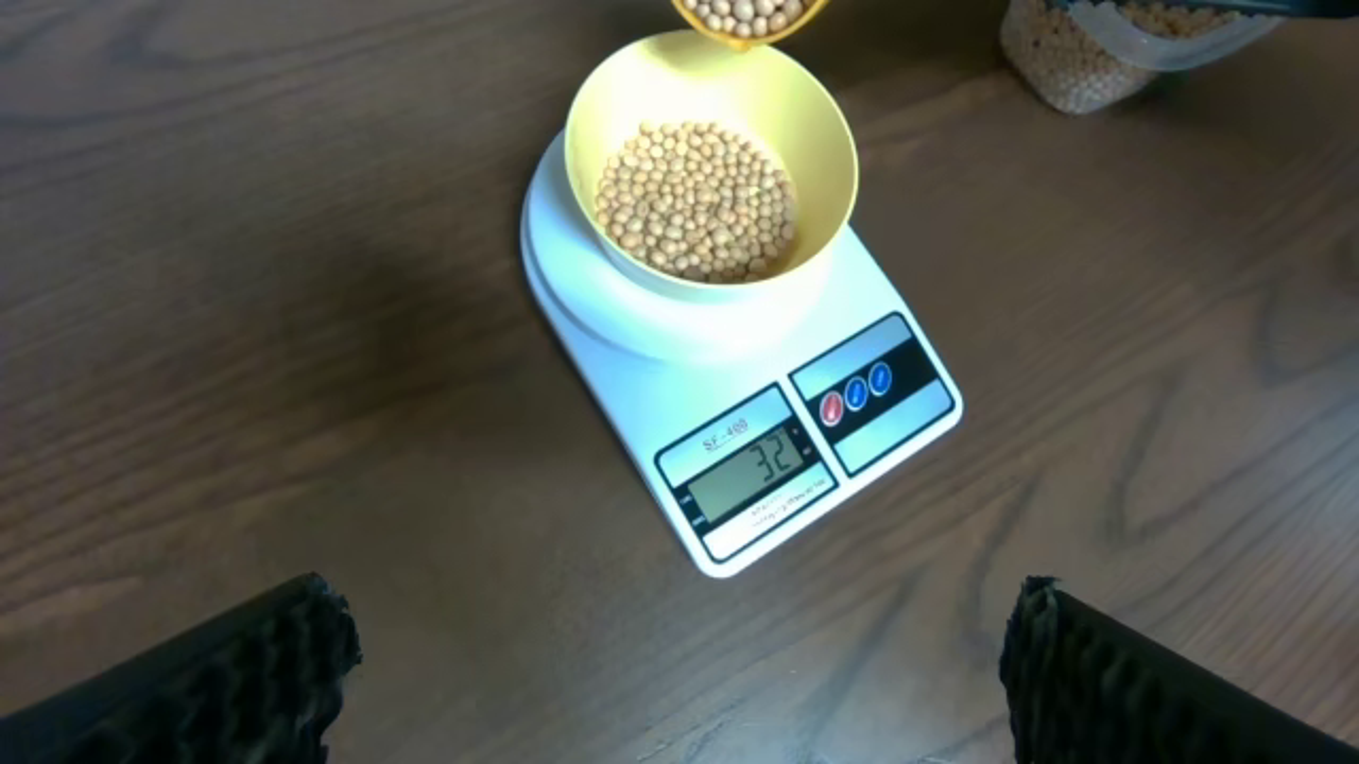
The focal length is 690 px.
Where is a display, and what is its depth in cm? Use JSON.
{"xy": [767, 459], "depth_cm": 30.8}
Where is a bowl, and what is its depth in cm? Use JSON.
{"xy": [676, 77], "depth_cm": 30.1}
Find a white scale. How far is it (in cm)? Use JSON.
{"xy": [771, 400], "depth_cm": 31.3}
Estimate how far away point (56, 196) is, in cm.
32.2
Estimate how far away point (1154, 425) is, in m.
0.360
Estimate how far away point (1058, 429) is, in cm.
35.2
